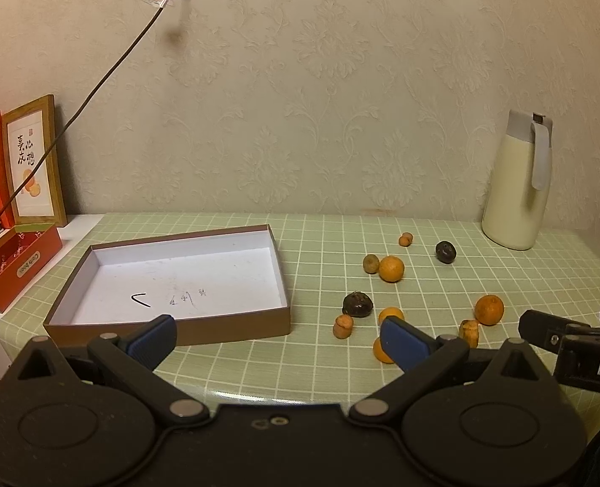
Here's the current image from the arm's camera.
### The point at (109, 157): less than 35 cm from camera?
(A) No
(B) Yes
A

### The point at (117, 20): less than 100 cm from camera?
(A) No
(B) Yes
B

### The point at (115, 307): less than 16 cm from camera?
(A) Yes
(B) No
B

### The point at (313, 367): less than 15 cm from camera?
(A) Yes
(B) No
B

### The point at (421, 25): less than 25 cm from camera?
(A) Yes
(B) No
B

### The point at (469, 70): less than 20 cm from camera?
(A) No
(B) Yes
A

